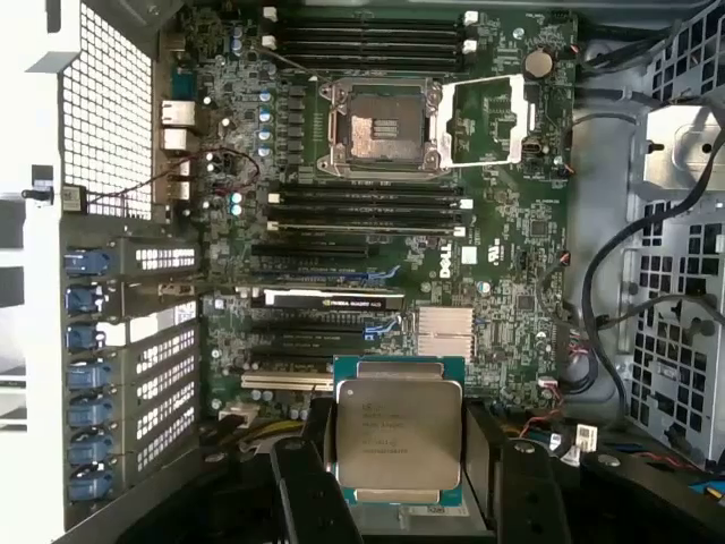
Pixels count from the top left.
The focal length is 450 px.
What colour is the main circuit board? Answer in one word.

Green

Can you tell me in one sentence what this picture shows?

A gripper holds a computer processor above the open inside of a Dell desktop computer, with its motherboard, empty CPU socket, memory slots and cables in view.

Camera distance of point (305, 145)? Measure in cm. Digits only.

34.6

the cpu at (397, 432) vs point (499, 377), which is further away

point (499, 377)

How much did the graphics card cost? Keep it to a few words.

Can't tell from the photo.

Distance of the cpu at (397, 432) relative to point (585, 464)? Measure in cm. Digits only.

6.2

